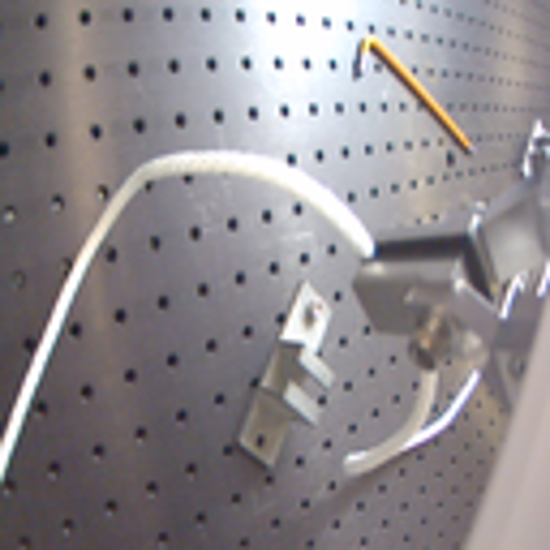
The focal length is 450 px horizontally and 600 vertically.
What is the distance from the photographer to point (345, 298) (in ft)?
1.055

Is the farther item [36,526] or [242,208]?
[242,208]

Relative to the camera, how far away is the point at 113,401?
0.744ft

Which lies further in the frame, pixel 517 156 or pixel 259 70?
pixel 517 156

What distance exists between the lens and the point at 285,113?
301 millimetres

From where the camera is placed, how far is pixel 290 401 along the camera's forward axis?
25.8 cm

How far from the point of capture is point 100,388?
8.78 inches

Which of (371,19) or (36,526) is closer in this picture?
(36,526)

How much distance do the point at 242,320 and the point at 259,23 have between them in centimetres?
14.6

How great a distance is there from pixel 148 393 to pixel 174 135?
0.360 feet

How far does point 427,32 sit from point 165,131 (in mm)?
273

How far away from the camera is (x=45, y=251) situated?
20.7 centimetres

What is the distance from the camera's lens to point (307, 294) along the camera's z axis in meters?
0.296

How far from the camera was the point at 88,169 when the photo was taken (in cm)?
22.0

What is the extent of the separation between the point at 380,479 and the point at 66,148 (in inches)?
11.31

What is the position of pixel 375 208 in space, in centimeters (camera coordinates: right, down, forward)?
(7.4, -4.0, 34.0)

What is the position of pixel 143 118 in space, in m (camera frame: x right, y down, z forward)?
(-0.075, -0.067, 0.237)

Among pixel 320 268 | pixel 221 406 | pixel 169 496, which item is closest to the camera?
pixel 169 496

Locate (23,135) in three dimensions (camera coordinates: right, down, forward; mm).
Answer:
(-129, -54, 200)

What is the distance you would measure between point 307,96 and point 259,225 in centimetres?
8.0

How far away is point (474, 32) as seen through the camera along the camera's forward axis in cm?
44.2

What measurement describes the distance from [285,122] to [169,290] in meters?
0.114

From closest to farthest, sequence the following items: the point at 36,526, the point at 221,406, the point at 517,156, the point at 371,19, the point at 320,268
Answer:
the point at 36,526, the point at 221,406, the point at 320,268, the point at 371,19, the point at 517,156
